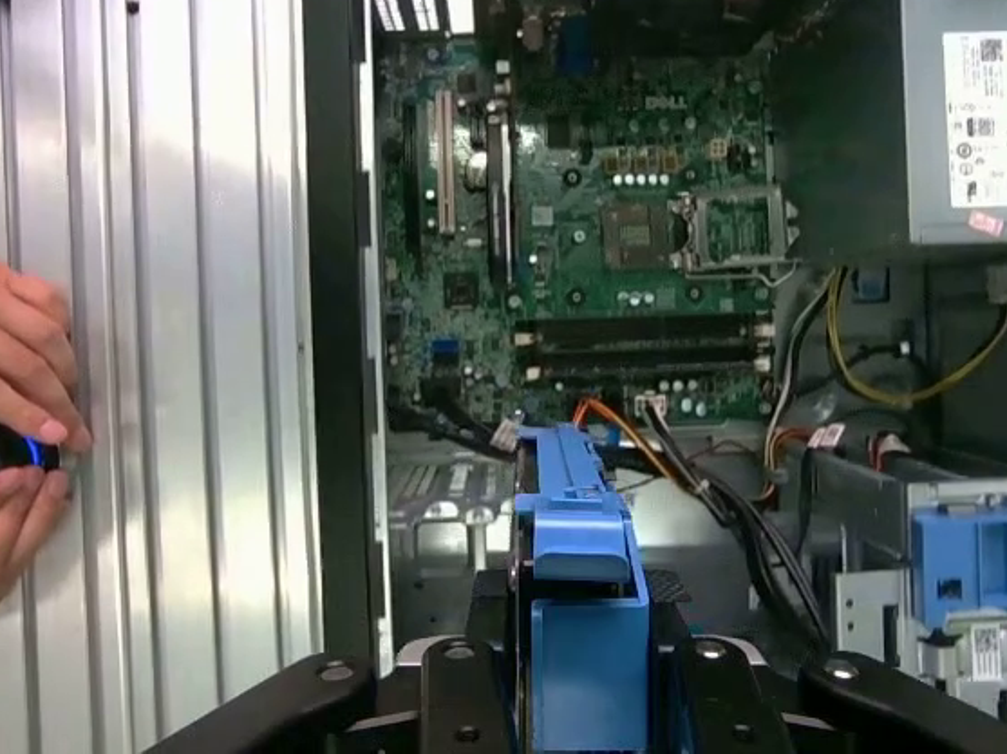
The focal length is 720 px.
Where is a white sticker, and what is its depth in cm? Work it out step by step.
Position in the image: (989, 67)
Endpoints: (991, 33), (1000, 206)
Size in pixels = sqrt((1000 - 991)^2 + (206 - 33)^2) = 173 px
Real size ≈ 7.8 cm
Distance = focal length * real size / size in pixels = 720 * 7.8 / 173 = 32.5 cm
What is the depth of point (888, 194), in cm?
33.1
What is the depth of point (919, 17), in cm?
31.6
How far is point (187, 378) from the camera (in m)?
0.46
